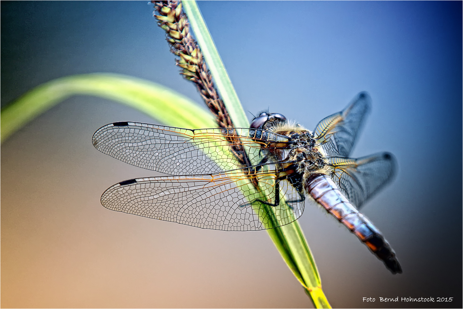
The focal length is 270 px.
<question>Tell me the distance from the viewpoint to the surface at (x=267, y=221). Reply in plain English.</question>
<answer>In camera coordinates, the surface at (x=267, y=221) has a depth of 1.8 inches.</answer>
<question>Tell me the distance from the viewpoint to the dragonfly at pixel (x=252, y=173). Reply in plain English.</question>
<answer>In camera coordinates, the dragonfly at pixel (x=252, y=173) has a depth of 1.8 inches.</answer>
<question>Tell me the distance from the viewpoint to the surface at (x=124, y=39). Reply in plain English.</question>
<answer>In camera coordinates, the surface at (x=124, y=39) has a depth of 2.4 inches.</answer>
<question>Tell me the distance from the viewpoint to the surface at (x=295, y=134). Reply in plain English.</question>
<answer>In camera coordinates, the surface at (x=295, y=134) has a depth of 2.0 inches.</answer>
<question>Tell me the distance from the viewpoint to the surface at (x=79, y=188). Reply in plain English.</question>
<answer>In camera coordinates, the surface at (x=79, y=188) has a depth of 2.5 inches.</answer>
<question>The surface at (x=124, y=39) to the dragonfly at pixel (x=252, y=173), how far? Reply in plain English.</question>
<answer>Going straight from the surface at (x=124, y=39) to the dragonfly at pixel (x=252, y=173) covers 1.7 inches.</answer>
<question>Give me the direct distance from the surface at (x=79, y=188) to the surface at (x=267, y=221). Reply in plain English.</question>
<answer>Straight-line distance, the surface at (x=79, y=188) to the surface at (x=267, y=221): 1.8 inches.</answer>
